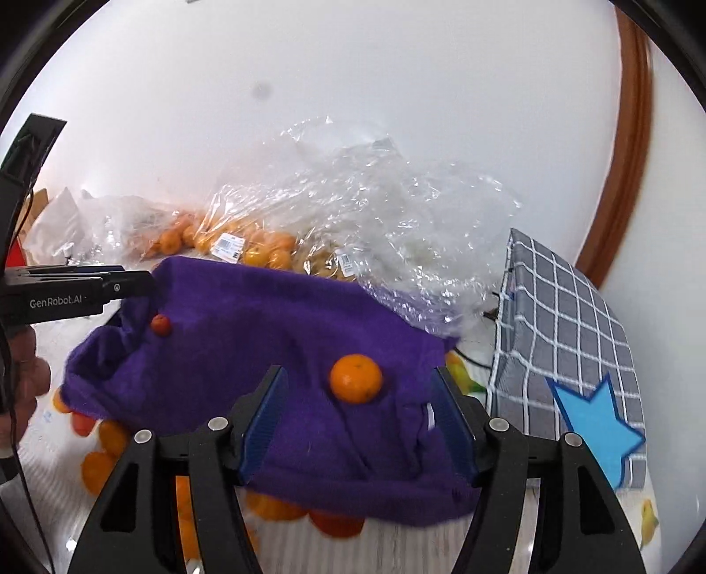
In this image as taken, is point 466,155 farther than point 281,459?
Yes

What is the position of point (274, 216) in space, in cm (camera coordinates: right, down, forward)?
(-12.1, -12.1, 36.5)

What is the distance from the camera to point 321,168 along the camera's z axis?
1.158 ft

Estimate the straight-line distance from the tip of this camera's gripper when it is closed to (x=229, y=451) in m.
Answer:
0.076

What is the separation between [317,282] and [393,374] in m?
0.126

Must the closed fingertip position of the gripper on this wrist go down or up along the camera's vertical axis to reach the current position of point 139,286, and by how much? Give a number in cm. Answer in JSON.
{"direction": "up", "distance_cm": 4.7}

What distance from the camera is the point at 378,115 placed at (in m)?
0.337

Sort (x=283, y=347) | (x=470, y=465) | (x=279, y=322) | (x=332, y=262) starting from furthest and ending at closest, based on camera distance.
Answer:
(x=332, y=262) → (x=279, y=322) → (x=283, y=347) → (x=470, y=465)

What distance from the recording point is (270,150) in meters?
0.327

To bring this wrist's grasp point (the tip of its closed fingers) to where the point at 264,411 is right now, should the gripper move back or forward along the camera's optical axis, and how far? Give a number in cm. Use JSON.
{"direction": "back", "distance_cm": 4.7}

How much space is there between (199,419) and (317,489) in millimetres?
114

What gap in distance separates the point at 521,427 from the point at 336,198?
0.341 metres

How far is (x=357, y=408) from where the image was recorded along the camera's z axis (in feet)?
0.681

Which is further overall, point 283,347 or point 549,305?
point 549,305

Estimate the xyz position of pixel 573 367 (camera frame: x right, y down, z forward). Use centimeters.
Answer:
(24.6, 7.6, 23.2)

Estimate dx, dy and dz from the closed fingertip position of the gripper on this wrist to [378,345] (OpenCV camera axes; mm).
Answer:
(19, 8, 138)

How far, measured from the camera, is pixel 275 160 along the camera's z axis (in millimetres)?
340

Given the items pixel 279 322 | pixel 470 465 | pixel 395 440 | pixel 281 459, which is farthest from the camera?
pixel 279 322

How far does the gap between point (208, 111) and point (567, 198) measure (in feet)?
2.170

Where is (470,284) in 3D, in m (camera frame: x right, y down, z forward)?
(0.120, -0.017, 0.274)

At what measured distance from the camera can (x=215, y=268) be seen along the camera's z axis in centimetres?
29.1

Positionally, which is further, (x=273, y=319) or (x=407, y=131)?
(x=407, y=131)

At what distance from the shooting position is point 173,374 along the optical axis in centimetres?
20.1

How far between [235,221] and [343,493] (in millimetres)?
371

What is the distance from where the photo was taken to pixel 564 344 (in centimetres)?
25.0

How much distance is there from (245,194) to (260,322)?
21.5cm

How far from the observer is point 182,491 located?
11.0 cm
